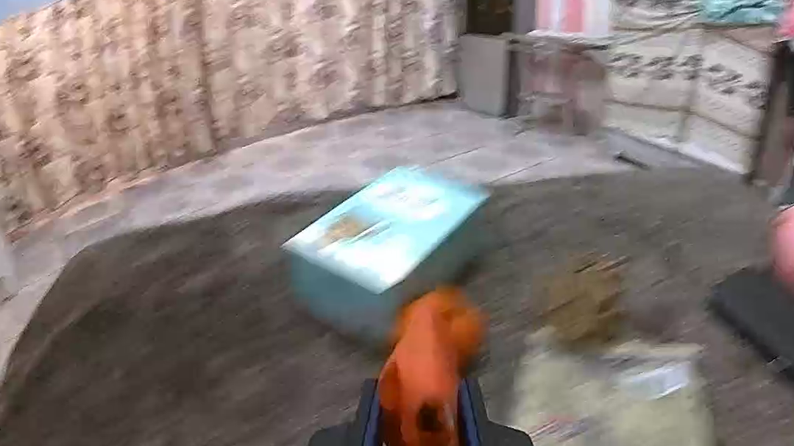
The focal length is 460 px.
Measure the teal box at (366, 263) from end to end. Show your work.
True size ~ 12.6 cm
Edge pixels: (313, 313), (456, 182)
Size in pixels = sqrt((456 - 313)**2 + (313 - 182)**2) = 194 px
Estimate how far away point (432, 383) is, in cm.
10.1
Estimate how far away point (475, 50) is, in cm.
256.0
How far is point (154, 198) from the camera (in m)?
1.678
